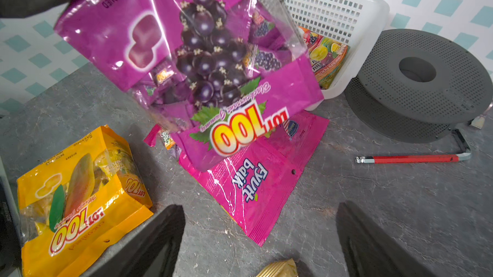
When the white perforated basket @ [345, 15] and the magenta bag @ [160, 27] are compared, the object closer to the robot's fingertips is the magenta bag.
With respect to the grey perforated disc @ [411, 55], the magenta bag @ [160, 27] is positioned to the left in the frame.
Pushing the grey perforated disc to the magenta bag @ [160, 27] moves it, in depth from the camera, closer
